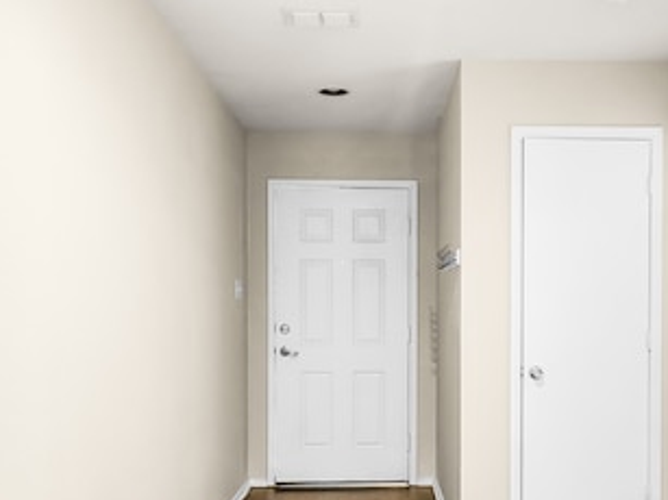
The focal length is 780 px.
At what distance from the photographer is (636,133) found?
3.70 meters

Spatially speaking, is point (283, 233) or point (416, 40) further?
point (283, 233)

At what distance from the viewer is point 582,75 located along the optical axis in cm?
374

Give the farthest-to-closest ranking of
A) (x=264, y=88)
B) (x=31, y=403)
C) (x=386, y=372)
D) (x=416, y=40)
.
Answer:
1. (x=386, y=372)
2. (x=264, y=88)
3. (x=416, y=40)
4. (x=31, y=403)

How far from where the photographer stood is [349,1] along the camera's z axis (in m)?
3.08

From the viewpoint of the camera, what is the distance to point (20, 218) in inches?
78.8

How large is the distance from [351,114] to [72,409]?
305 centimetres

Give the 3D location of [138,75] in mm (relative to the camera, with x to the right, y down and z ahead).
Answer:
(-697, -625, 2984)

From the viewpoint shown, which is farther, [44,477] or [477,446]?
[477,446]

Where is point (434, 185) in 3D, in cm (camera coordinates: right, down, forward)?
(71, -44, 548)

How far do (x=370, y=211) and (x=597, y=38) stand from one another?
92.1 inches

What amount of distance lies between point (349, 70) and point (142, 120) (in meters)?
1.29

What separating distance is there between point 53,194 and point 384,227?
135 inches

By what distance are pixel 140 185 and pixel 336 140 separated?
8.77 ft

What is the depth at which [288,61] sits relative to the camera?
12.7 ft

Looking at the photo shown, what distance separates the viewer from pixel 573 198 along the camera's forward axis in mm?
3687

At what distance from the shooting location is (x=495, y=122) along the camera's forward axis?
3.73 metres

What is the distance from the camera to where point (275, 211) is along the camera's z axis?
18.0ft

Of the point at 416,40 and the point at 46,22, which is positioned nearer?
the point at 46,22

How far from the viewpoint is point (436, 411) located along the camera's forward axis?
526 centimetres

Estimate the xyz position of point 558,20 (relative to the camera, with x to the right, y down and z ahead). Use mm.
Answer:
(920, -933, 3217)

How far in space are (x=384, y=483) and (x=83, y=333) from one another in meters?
3.41

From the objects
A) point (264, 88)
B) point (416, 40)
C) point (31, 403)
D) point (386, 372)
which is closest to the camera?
point (31, 403)
